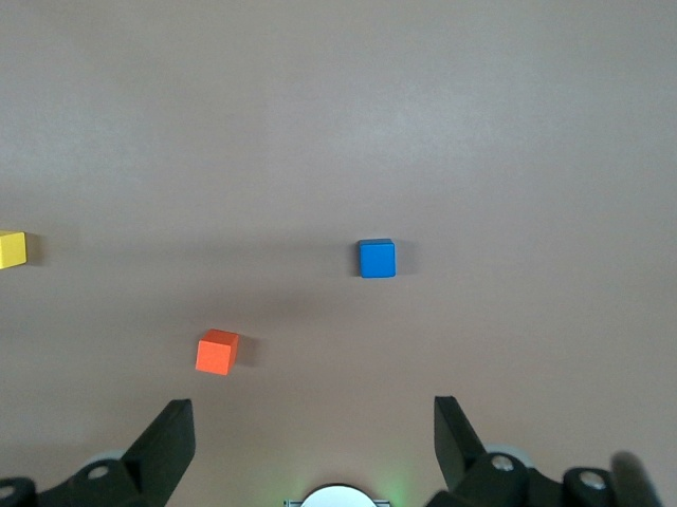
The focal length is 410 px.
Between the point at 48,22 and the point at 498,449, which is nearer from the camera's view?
the point at 48,22

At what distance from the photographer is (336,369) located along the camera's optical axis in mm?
671

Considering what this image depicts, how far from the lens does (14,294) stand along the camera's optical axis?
2.165 ft

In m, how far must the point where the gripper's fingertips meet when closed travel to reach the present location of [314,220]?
0.477

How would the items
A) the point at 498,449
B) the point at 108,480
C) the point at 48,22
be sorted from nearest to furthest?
the point at 108,480
the point at 48,22
the point at 498,449

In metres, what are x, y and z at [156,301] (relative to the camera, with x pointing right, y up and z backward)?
(-0.298, -0.075, -0.657)

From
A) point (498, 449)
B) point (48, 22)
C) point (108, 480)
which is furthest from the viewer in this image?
point (498, 449)

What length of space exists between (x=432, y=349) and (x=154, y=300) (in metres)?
0.454

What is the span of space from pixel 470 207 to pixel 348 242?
191 millimetres

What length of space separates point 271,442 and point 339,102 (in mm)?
566

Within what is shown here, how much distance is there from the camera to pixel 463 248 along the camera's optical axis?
2.061 ft

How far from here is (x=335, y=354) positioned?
0.666m

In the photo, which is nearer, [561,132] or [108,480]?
[108,480]

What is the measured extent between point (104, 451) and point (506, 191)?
0.801 m

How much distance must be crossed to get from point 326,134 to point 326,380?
0.392 meters

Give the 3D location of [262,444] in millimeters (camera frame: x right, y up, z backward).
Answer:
(-135, -326, -701)

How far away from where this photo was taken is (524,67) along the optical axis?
57.6cm

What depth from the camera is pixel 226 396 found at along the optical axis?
68.6 centimetres

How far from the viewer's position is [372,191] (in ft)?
2.020

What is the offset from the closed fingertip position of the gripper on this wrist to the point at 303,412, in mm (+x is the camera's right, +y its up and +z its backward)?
(-53, -206, -524)

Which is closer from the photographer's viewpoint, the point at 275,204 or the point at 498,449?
the point at 275,204

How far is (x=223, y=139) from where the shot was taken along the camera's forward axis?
60.6 centimetres

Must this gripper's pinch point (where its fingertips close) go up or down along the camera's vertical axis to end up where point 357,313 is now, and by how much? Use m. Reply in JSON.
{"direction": "down", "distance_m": 0.033}

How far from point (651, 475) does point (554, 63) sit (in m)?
0.698

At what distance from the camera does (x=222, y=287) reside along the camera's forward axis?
0.650 metres

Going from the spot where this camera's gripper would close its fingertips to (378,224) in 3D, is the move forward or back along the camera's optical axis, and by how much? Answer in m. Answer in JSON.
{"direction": "forward", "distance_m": 0.461}

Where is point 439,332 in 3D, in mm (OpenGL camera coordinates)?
(157, -123, -655)
